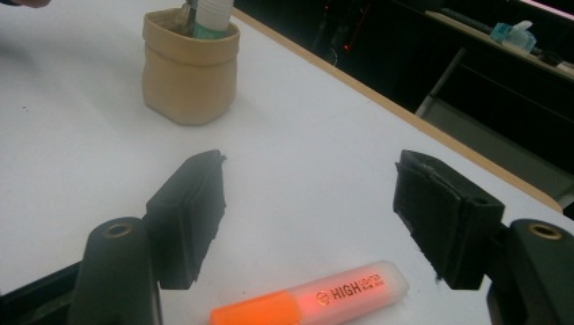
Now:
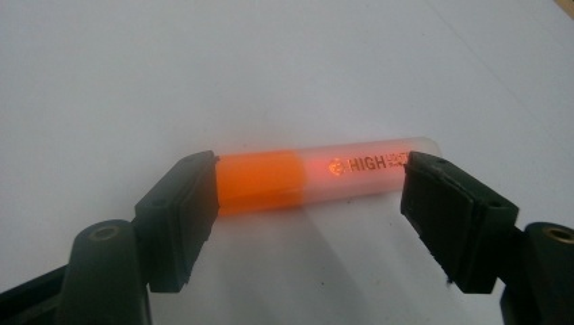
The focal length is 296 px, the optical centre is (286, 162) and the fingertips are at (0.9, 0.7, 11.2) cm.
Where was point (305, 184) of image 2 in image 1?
[301, 318]
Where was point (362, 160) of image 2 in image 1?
[341, 288]
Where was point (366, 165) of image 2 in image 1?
[345, 293]
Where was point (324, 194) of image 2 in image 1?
[318, 324]
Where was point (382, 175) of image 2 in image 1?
[360, 299]
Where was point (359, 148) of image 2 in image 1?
[336, 278]
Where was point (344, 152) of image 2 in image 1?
[326, 284]
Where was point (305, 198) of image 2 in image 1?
out of view
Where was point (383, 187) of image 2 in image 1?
[364, 309]
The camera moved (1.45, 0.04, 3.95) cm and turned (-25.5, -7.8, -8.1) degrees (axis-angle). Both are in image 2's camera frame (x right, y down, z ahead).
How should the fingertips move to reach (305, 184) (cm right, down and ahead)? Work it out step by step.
Same point in image 1: (301, 318)
Lens distortion: small
Corrected for the turn = (301, 318) rotated by (25.5, 7.8, 8.1) degrees = (327, 178)
Disparity in x = 327 - 305 = 22 px
Pixels from centre = 327 - 286 = 41 px
Depth = (focal length * move right - pixels from centre * move ahead) / disparity = (296 * 1.45 - 41 * 3.95) / 22 = (429.2 - 161.95) / 22 = 267.25 / 22 = 12.1 cm
Right of the camera = (x - centre x) * depth / focal length = (305 - 286) * 12.1 / 296 = 0.8 cm
Down from the camera = (y - centre y) * depth / focal length = (184 - 162) * 12.1 / 296 = 0.9 cm
Offset = (right, down, depth) - fingertips = (0.8, 0.9, 12.1) - (0.9, 0.7, 11.2) = (-0.1, 0.2, 0.9) cm
Is that point where the fingertips would close? maybe
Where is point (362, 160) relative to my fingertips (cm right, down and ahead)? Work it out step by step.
Same point in image 1: (341, 288)
Lens distortion: small
Corrected for the turn = (341, 288) rotated by (25.5, 7.8, 8.1) degrees = (369, 160)
Disparity in x = 369 - 362 = 7 px, too small to triangulate
Depth by eye: about 13.4 cm
Right of the camera = (x - centre x) * depth / focal length = (362 - 286) * 13.4 / 296 = 3.4 cm
Down from the camera = (y - centre y) * depth / focal length = (160 - 162) * 13.4 / 296 = -0.1 cm
Offset = (right, down, depth) - fingertips = (3.4, -0.1, 13.4) - (0.9, 0.7, 11.2) = (2.5, -0.8, 2.2) cm
Is that point where the fingertips would close? no
